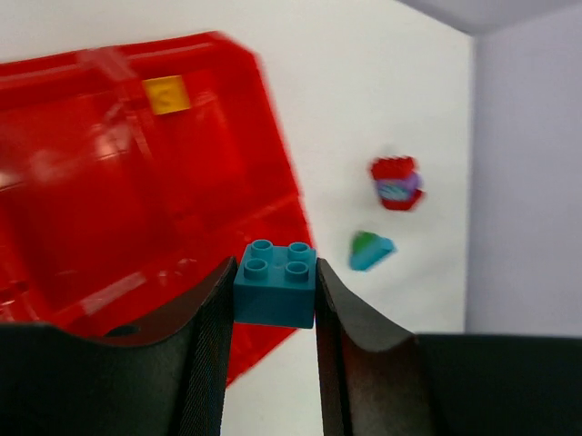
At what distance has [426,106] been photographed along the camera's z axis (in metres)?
0.600

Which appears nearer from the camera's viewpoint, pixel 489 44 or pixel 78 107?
pixel 78 107

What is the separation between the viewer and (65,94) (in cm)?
27.9

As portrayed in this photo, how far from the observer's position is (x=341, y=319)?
84mm

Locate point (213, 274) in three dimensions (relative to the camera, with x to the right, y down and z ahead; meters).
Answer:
(-0.026, 0.019, 0.121)

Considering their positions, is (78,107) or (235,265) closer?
(235,265)

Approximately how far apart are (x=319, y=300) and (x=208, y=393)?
4.3cm

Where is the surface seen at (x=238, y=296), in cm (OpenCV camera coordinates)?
(-1.9, 2.8, 13.1)

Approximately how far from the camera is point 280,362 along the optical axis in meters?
0.463

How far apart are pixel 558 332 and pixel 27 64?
2.961 feet

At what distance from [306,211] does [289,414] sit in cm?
27.8

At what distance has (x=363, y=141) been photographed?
51.5 cm

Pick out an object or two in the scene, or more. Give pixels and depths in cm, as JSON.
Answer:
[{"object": "teal-blue brick", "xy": [275, 282], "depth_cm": 13.1}]

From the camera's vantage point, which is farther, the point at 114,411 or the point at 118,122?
the point at 118,122

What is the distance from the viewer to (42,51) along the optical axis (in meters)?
0.279

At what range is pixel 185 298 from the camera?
0.098 meters

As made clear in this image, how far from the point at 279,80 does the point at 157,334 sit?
39.5 cm

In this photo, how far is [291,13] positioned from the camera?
0.416 meters
